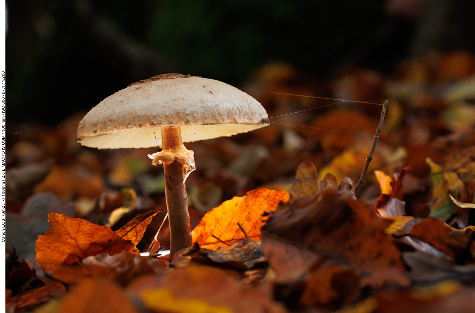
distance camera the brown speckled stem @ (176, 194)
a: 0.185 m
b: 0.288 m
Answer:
b: 0.288 m
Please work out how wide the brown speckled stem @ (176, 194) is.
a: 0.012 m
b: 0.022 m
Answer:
a: 0.012 m
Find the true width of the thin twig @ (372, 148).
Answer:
0.002 m
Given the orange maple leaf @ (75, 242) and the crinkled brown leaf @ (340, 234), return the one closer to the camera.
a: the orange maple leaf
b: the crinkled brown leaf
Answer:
b: the crinkled brown leaf
